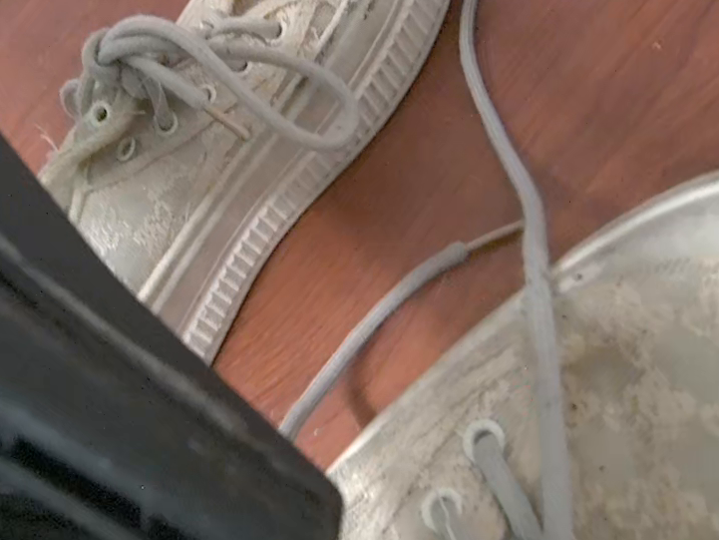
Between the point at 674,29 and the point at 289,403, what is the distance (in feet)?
0.504

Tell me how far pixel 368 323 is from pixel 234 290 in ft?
0.174

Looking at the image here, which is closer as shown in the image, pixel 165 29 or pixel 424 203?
pixel 165 29

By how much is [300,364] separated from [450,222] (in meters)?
0.065

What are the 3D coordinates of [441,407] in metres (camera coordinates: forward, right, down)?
(0.147, 0.016, 0.027)

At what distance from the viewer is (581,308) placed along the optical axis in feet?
0.467

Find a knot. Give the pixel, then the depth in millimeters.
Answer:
[119, 60], 205 millimeters

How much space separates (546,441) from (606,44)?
129mm

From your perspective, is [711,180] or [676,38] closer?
[711,180]

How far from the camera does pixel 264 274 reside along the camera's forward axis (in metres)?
0.243

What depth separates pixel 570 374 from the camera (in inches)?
5.50

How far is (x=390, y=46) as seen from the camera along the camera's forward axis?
231mm

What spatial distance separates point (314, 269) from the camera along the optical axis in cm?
23.4

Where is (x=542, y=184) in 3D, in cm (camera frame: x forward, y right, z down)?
(20.7, 5.2, -2.4)

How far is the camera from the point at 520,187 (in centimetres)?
20.8

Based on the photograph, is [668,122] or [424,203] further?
[424,203]

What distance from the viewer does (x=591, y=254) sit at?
0.478ft

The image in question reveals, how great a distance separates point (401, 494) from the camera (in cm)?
14.0
